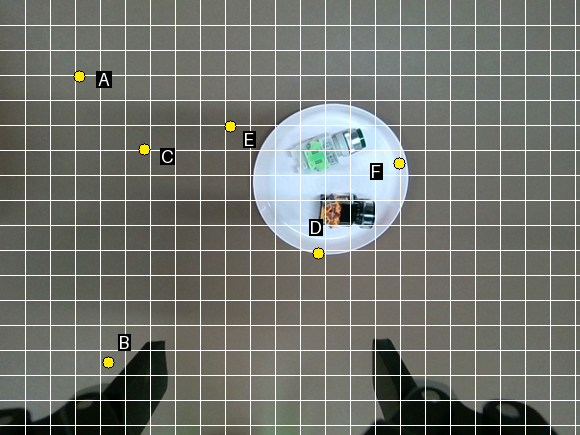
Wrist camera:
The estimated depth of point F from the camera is 16.3 inches.
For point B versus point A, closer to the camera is point A.
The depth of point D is 17.6 inches.
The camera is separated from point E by 16.2 inches.
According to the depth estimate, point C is 16.6 inches from the camera.
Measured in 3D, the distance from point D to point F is 5.8 inches.
